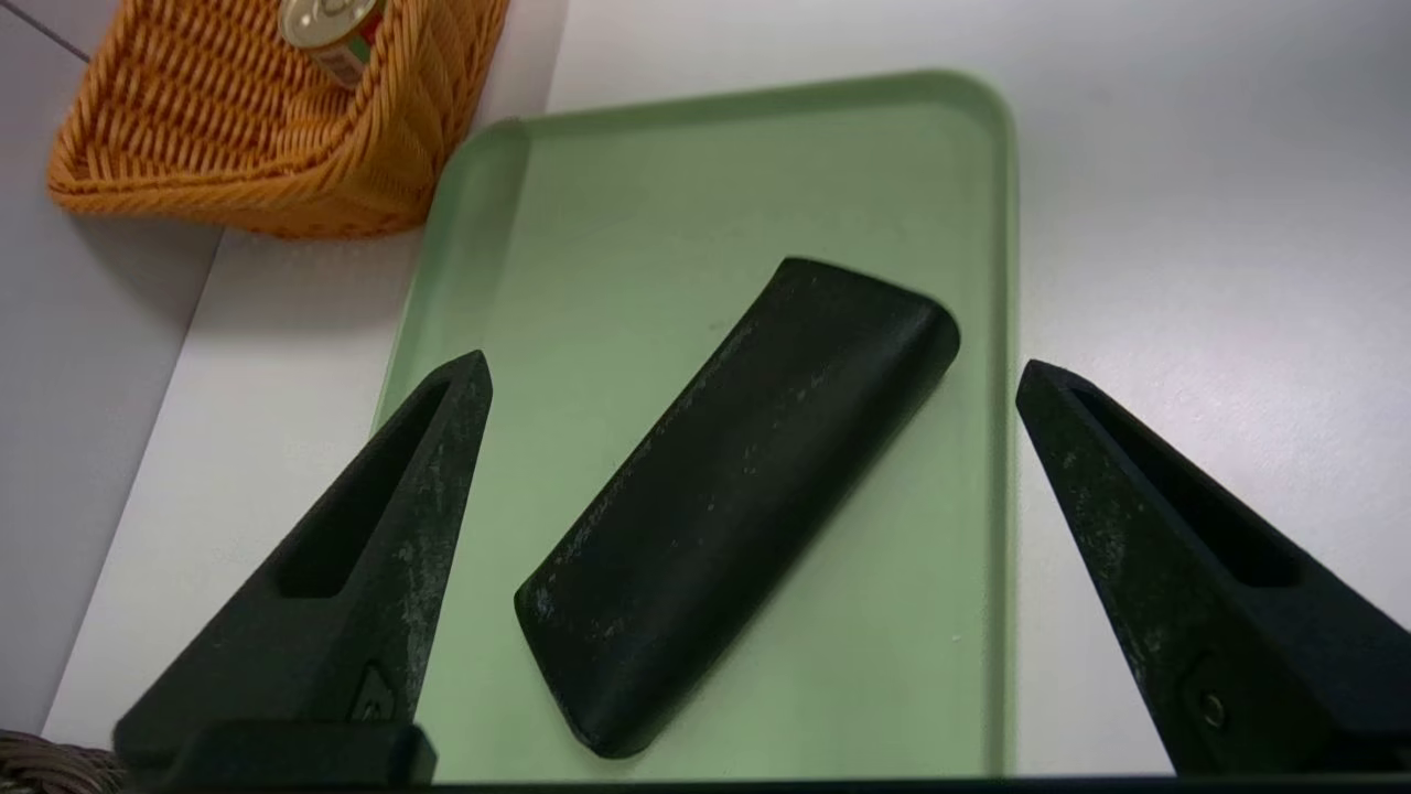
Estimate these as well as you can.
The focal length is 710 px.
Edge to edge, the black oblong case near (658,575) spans 6.7cm.
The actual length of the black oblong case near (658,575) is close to 17.4cm.
